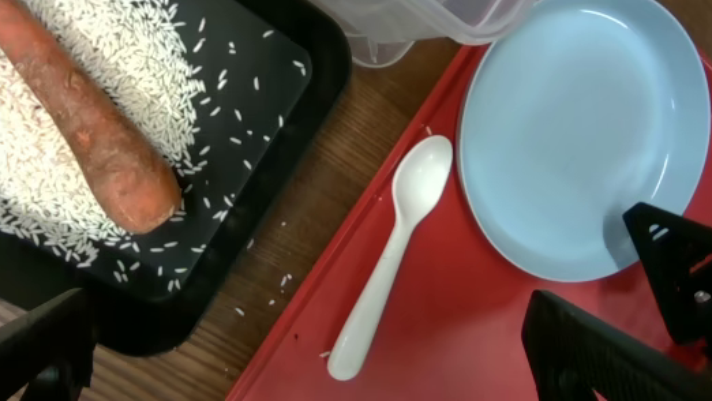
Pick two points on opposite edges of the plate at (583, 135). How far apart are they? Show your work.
Real size ≈ 18.2 cm
Opposite edges: (484, 232), (685, 32)
Apparent size = √((685 - 484)² + (232 - 32)²) = 284 px
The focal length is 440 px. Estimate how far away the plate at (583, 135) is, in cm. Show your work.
Distance = focal length · real size / apparent size = 440 · 18.2 / 284 = 28.2 cm
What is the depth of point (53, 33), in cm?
21.7
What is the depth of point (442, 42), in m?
0.268
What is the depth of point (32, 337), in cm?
7.5
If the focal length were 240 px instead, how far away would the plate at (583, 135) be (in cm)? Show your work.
Distance = focal length · real size / apparent size = 240 · 18.2 / 284 = 15.4 cm
